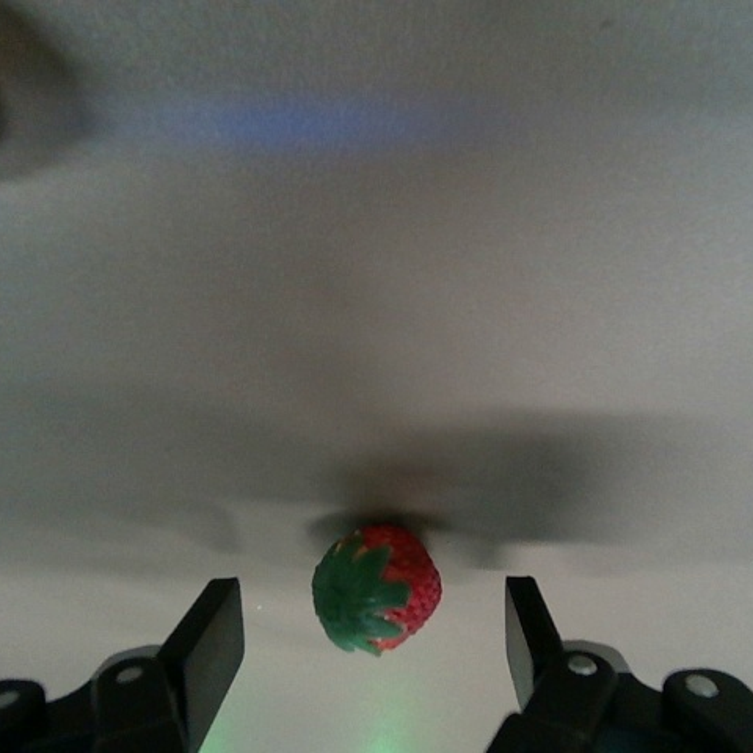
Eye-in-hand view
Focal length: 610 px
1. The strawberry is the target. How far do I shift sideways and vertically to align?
Right by 1 mm; up by 9 mm.
